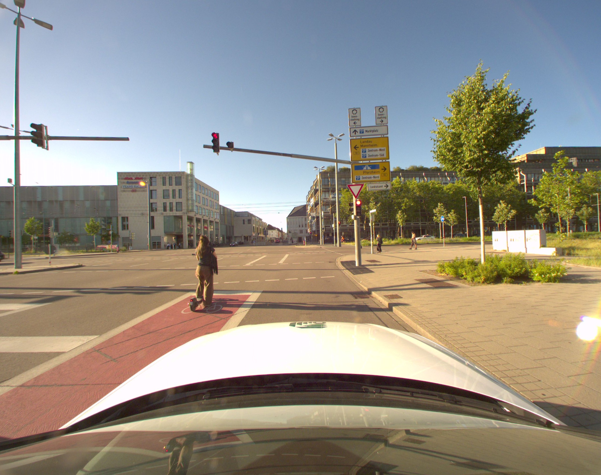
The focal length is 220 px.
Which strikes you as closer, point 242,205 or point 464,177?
point 464,177

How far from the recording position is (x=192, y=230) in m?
72.2

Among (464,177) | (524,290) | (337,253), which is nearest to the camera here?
(524,290)

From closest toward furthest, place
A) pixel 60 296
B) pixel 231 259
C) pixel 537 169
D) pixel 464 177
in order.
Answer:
1. pixel 60 296
2. pixel 464 177
3. pixel 231 259
4. pixel 537 169

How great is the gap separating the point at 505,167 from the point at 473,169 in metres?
0.79

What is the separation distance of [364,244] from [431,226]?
43.2m

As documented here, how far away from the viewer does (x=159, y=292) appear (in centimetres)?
643

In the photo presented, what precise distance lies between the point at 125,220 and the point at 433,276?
246 ft

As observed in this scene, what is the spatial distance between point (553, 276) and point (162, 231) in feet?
234

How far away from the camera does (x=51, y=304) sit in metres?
5.41

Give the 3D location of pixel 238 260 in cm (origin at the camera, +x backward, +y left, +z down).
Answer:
(-1548, 457, 167)

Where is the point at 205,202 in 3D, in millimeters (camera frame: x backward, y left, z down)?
(-75331, 33140, -11175)

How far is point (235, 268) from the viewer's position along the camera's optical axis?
11.0 metres

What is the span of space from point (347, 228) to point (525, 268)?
60.2m

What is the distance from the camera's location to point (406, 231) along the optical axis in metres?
73.8

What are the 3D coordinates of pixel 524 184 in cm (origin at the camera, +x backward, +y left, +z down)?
(-6955, -6787, -1577)

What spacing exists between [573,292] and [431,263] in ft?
19.0

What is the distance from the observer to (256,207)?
121 feet

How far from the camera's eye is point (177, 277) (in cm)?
902

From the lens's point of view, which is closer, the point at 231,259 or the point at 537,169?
the point at 231,259

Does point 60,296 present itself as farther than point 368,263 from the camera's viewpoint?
No

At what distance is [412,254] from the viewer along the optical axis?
613 inches

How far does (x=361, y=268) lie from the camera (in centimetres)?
1029
